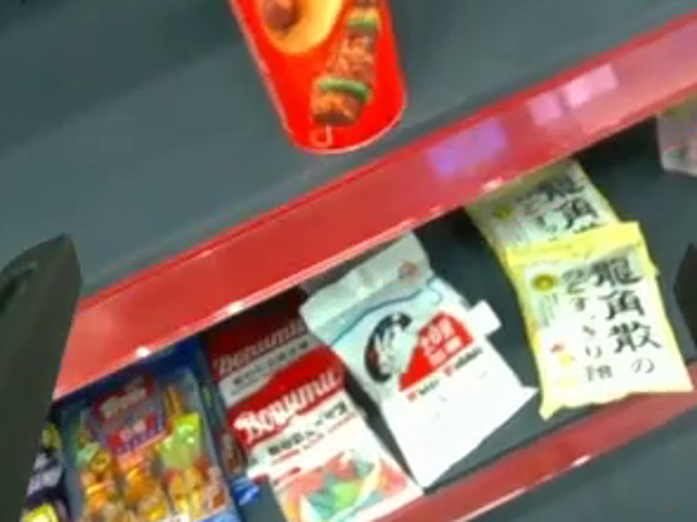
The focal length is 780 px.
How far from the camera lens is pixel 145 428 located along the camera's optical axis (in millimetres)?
772

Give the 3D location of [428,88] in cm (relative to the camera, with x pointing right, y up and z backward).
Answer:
(4.0, 8.6, -40.1)

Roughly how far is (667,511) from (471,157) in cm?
82.8

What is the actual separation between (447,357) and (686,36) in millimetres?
405

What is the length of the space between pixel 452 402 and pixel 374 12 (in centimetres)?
45.9

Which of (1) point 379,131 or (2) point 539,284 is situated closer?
(1) point 379,131

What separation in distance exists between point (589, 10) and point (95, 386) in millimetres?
620

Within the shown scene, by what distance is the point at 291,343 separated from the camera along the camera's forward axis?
0.801m

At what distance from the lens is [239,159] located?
405 millimetres

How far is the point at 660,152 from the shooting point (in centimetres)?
85.3

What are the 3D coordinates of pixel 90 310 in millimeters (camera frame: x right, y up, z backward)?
(-124, -25, -372)

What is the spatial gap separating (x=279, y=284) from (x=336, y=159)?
0.223 feet

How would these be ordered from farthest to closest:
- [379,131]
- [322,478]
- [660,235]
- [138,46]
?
[660,235], [322,478], [138,46], [379,131]

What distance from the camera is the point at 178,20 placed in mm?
509

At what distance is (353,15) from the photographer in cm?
33.2

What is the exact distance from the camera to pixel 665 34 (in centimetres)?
39.3

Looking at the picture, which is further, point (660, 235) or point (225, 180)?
point (660, 235)

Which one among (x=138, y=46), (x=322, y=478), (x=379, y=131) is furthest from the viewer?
(x=322, y=478)

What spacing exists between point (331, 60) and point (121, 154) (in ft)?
0.501

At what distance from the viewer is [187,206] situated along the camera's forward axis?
1.288 ft

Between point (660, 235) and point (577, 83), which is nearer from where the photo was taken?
point (577, 83)

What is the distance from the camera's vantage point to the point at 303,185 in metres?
0.382

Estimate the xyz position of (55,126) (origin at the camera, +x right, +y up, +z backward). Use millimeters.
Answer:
(-178, 81, -472)
